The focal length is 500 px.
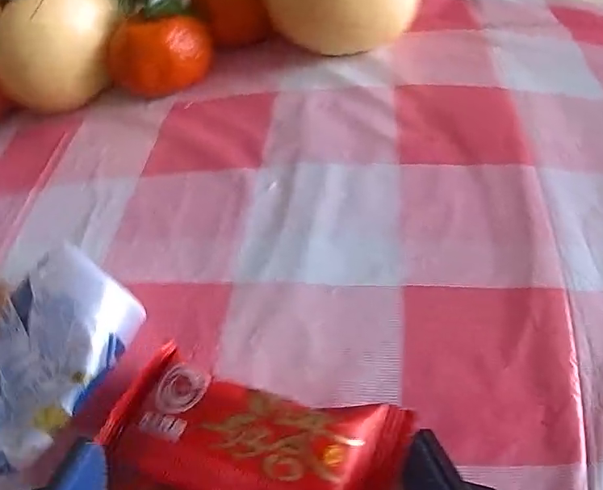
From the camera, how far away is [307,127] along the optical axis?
0.699 ft

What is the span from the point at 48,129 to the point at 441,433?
0.26 metres

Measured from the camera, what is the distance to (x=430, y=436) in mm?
104

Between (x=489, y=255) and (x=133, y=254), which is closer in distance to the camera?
(x=489, y=255)

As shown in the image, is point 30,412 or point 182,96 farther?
point 182,96

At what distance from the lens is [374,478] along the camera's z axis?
0.331 feet

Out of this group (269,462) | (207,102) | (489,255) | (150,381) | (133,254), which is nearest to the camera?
(269,462)

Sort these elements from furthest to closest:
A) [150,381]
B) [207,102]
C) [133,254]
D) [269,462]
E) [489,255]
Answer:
[207,102] → [133,254] → [489,255] → [150,381] → [269,462]

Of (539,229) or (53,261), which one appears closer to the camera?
(53,261)

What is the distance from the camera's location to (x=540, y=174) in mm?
177

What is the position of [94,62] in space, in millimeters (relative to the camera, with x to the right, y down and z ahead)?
(-108, -102, 238)

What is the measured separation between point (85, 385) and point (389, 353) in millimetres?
88

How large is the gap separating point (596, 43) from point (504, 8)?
6.2cm

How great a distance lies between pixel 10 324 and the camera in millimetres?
137

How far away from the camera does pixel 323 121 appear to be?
0.702 ft

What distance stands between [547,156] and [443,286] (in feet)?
0.27

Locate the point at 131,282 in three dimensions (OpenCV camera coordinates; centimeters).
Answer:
(-6.1, 1.3, 17.1)

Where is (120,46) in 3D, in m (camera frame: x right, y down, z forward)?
(-0.090, -0.105, 0.230)

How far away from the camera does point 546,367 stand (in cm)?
12.9

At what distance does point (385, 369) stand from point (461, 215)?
6.5 cm

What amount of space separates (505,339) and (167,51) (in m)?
0.20

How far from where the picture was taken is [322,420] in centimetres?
10.8

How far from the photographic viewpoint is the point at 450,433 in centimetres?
12.2
